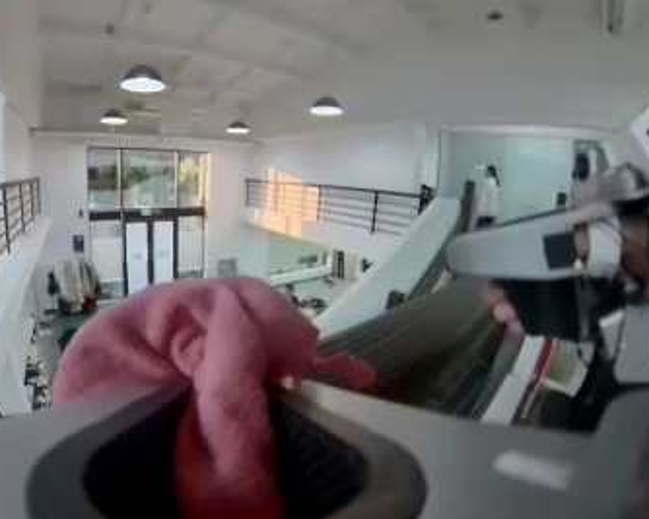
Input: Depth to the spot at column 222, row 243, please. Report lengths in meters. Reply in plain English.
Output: Approximately 8.54 metres.
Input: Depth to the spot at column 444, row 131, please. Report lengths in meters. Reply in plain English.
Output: Approximately 6.10 metres.
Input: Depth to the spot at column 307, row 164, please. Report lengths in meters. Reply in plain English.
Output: Approximately 6.89 metres.
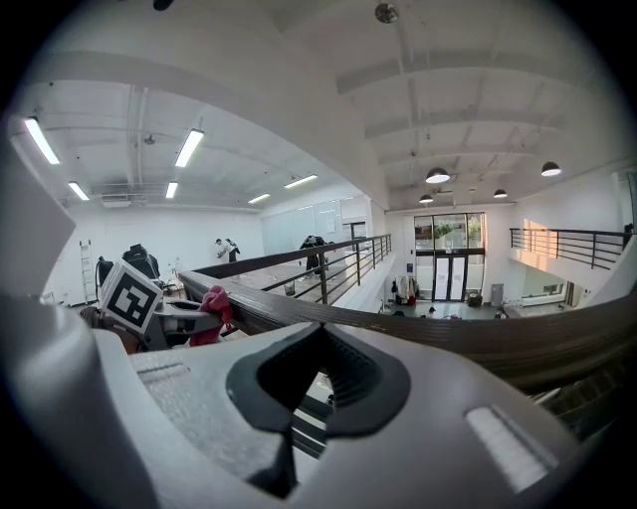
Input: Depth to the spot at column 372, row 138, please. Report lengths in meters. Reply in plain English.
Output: Approximately 3.22 metres.
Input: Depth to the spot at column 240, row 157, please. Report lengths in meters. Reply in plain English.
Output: Approximately 3.59 metres.
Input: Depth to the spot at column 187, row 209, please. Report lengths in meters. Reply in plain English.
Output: Approximately 4.36 metres.
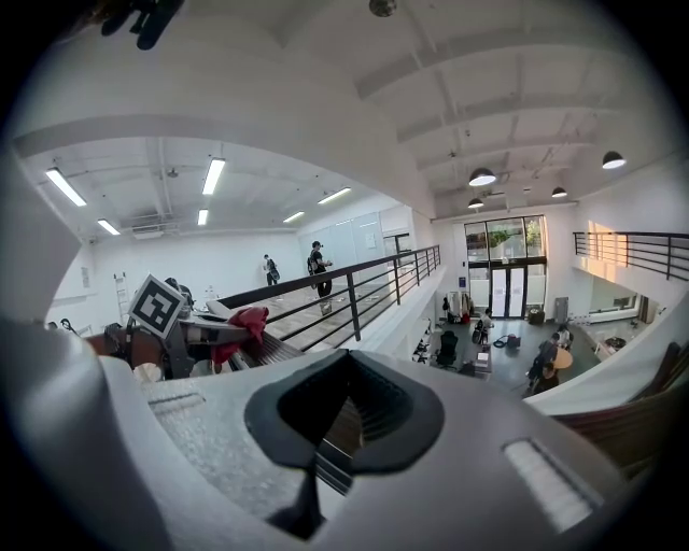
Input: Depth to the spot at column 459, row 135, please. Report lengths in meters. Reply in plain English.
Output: Approximately 2.66 metres.
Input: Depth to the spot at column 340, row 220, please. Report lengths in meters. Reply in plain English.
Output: Approximately 5.65 metres.
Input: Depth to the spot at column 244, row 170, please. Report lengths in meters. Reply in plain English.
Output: Approximately 3.14 metres.
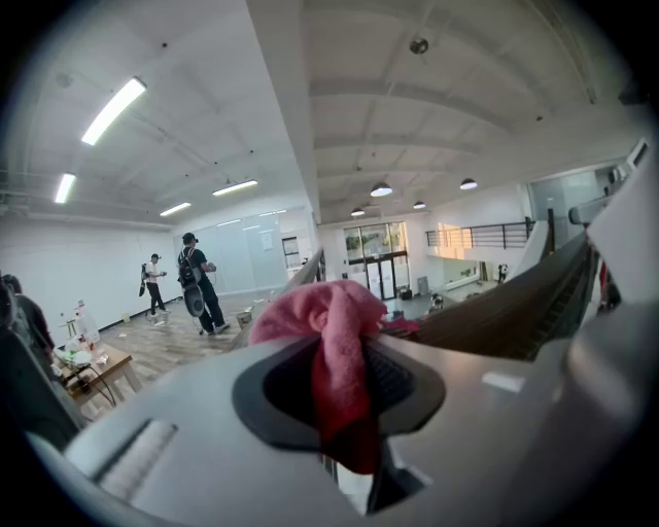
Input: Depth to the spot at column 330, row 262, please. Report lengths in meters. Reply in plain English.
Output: Approximately 7.58 metres.
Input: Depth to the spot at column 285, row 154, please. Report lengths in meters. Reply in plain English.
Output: Approximately 3.46 metres.
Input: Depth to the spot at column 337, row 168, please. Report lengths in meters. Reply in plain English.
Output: Approximately 4.66 metres.
